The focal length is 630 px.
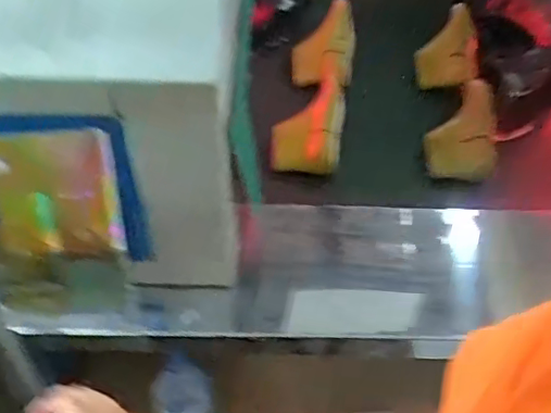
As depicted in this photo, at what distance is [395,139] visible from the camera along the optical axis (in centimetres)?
110.9

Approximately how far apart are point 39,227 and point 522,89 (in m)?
0.803

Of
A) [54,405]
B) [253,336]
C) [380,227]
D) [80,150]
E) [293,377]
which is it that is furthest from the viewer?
[293,377]

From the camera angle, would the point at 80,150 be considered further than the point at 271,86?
No

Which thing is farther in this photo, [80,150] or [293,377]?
[293,377]

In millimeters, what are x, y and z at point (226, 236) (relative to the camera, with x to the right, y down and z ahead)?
(-64, 39, 823)

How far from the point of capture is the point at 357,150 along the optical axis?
3.511 ft

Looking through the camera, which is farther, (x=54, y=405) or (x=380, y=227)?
(x=380, y=227)

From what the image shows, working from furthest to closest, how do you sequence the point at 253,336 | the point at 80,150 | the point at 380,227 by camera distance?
the point at 380,227 → the point at 253,336 → the point at 80,150

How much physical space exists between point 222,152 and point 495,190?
57.0 centimetres

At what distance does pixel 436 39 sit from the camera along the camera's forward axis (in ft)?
3.970

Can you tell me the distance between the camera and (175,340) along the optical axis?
0.843 meters

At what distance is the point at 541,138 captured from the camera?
1100mm

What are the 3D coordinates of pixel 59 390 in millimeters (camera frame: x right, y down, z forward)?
(-207, 177, 607)

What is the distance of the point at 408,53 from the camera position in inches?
48.10

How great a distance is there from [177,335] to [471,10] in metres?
0.823

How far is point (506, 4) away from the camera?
1.213 m

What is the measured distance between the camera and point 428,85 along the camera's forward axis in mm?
1199

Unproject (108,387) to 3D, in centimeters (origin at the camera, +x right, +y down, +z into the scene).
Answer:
(-29.3, 31.7, 110.7)

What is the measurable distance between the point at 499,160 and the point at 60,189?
723mm

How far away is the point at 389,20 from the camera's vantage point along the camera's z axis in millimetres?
1263

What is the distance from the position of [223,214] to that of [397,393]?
83.2cm

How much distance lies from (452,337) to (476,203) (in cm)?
29.6
